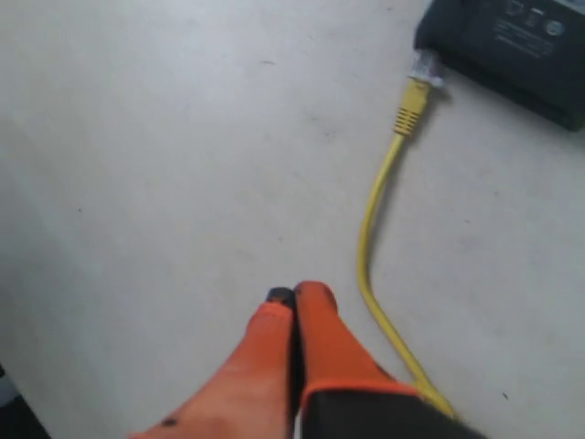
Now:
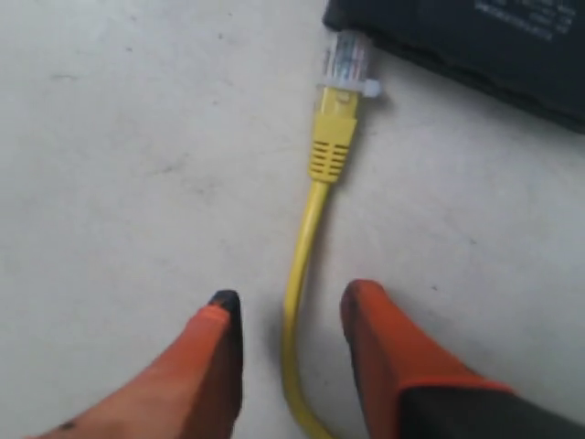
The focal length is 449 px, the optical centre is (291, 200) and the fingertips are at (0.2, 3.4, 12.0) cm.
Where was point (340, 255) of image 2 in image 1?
[405, 187]
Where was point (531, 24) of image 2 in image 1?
[528, 49]
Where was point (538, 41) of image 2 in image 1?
[533, 58]
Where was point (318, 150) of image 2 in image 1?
[401, 113]
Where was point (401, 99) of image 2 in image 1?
[457, 96]
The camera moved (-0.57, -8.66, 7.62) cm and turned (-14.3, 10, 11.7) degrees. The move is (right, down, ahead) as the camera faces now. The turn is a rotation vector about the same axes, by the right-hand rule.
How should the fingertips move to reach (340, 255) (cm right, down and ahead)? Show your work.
In image 1: (405, 187)
Lens distortion: small
Without the rotation = (405, 187) rotated by (14.3, -10, -11.7) degrees = (311, 58)
Shift in y = 58 − 255 = -197 px
Pixels from centre = 58 − 200 = -142 px
Depth = (focal length × move down − pixels from centre × move ahead) ÷ shift = (449 × (-8.66) − (-142) × 7.62) ÷ (-197) = (-3888.34 − (-1082.04)) ÷ (-197) = -2806.3 ÷ (-197) = 14.2 cm
Right of the camera = (x − centre x) × depth ÷ focal length = (340 − 291) × 14.2 ÷ 449 = 1.5 cm
Down from the camera = (y − centre y) × depth ÷ focal length = (255 − 200) × 14.2 ÷ 449 = 1.7 cm
From the fingertips = (right, down, depth) − fingertips = (1.5, 1.7, 14.2) − (0.2, 3.4, 12.0) = (1.3, -1.7, 2.2) cm
Between the fingers? no
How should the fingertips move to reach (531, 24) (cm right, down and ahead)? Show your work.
In image 1: (528, 49)
Lens distortion: small
Without the rotation = (528, 49) rotated by (14.3, -10, -11.7) degrees = (412, -115)
Shift in y = -115 − 24 = -139 px
Pixels from centre = -115 − 200 = -315 px
Depth = (focal length × move down − pixels from centre × move ahead) ÷ shift = (449 × (-8.66) − (-315) × 7.62) ÷ (-139) = (-3888.34 − (-2400.3)) ÷ (-139) = -1488.04 ÷ (-139) = 10.7 cm
Right of the camera ≈ 5.6 cm
Down from the camera ≈ -4.1 cm
From the fingertips = (right, down, depth) − fingertips = (5.6, -4.1, 10.7) − (0.2, 3.4, 12.0) = (5.4, -7.5, -1.3) cm
Between the fingers? no
